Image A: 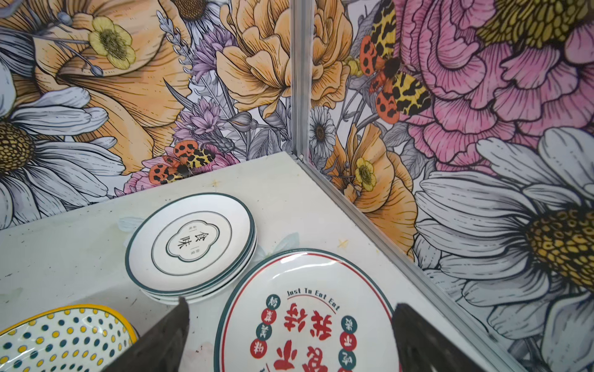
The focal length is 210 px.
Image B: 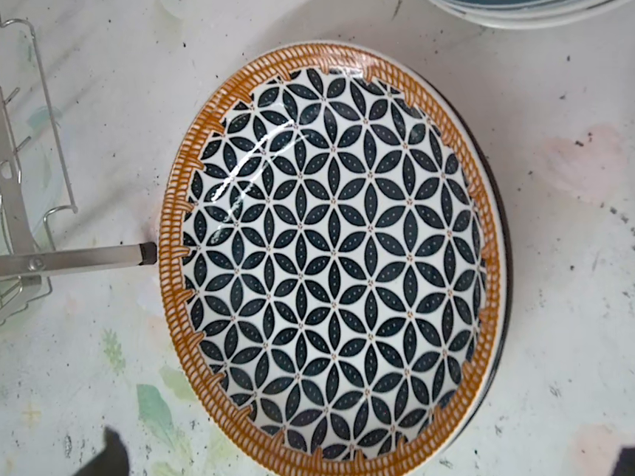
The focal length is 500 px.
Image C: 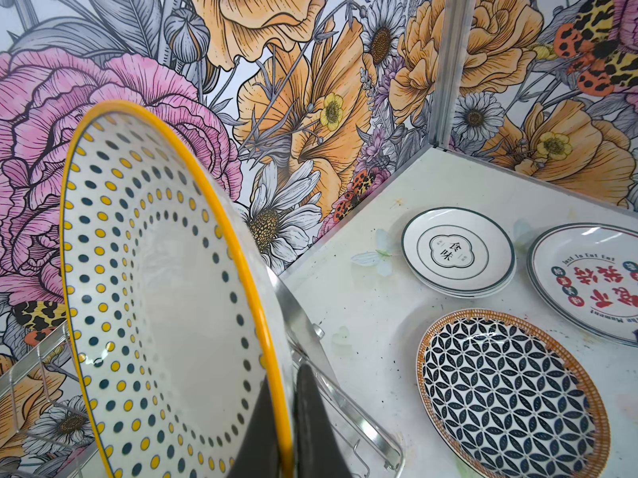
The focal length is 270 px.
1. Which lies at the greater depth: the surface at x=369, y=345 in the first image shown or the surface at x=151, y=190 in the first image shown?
The surface at x=151, y=190 in the first image shown.
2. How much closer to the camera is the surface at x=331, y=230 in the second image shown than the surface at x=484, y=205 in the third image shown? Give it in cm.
34.5cm.
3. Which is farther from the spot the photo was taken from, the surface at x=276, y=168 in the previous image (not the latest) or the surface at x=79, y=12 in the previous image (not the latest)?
The surface at x=79, y=12 in the previous image (not the latest).
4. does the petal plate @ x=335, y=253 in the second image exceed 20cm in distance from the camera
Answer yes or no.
Yes.
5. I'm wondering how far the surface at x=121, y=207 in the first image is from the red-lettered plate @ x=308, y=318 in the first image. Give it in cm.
Around 42.1cm.
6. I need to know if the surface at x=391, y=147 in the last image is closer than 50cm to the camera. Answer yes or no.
No.
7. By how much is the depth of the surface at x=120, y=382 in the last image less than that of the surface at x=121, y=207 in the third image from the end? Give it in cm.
26.0cm.
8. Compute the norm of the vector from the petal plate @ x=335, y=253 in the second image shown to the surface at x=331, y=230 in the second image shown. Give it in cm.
Around 1.2cm.
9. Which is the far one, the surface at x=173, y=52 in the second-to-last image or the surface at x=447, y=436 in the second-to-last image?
The surface at x=173, y=52 in the second-to-last image.
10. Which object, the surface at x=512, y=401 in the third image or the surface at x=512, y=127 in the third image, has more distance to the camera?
The surface at x=512, y=127 in the third image.
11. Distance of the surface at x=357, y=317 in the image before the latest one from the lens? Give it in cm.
Around 27.1cm.
